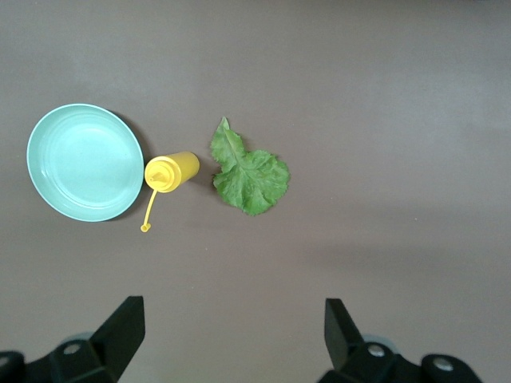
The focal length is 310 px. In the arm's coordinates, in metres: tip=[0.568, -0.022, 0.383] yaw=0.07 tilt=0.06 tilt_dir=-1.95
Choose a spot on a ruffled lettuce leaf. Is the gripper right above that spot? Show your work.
Ruffled lettuce leaf: pixel (250, 174)
Where the gripper would land: (254, 190)
Offset right in the image ≈ -0.007 m
Offset up in the image ≈ 0.029 m
Image right, in the arm's axes = (cos(yaw), sin(yaw)) = (cos(0.07), sin(0.07)) = (0.998, 0.070)
Image up, in the arm's axes = (-sin(yaw), cos(yaw)) = (-0.070, 0.998)
Move = offset right · image right + offset up · image up = -0.007 · (0.998, 0.070) + 0.029 · (-0.070, 0.998) = (-0.009, 0.028) m
Goal = tip + move = (0.568, -0.022) + (-0.009, 0.028) = (0.559, 0.006) m
Distance to move = √((-0.009)² + 0.028²) = 0.029 m
Lined up (within 0.02 m)? 0.029 ≥ 0.02, so no
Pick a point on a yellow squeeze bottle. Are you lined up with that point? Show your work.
Yellow squeeze bottle: pixel (172, 171)
Where the gripper would land: (254, 190)
Offset right in the image ≈ -0.101 m
Offset up in the image ≈ 0.049 m
Image right, in the arm's axes = (cos(yaw), sin(yaw)) = (cos(0.07), sin(0.07)) = (0.998, 0.070)
Image up, in the arm's axes = (-sin(yaw), cos(yaw)) = (-0.070, 0.998)
Move = offset right · image right + offset up · image up = -0.101 · (0.998, 0.070) + 0.049 · (-0.070, 0.998) = (-0.104, 0.042) m
Goal = tip + move = (0.568, -0.022) + (-0.104, 0.042) = (0.464, 0.020) m
Distance to move = √((-0.104)² + 0.042²) = 0.112 m
Lined up (within 0.02 m)? 0.112 ≥ 0.02, so no
